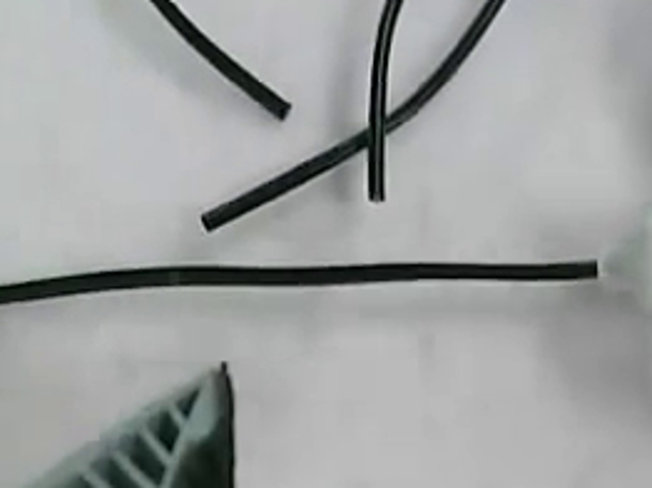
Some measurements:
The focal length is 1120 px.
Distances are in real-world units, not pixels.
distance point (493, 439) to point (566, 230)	2 in
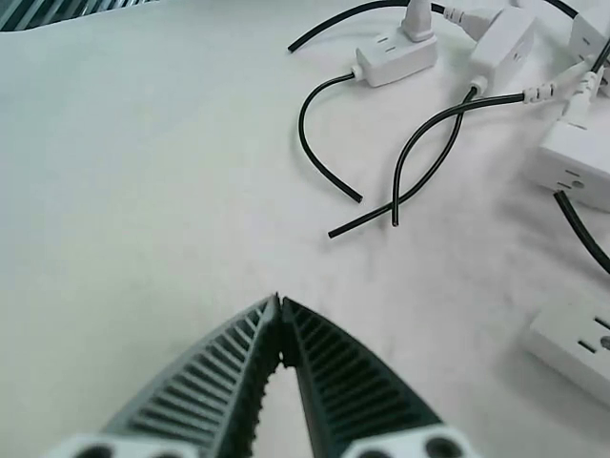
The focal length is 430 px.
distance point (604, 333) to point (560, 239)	2 in
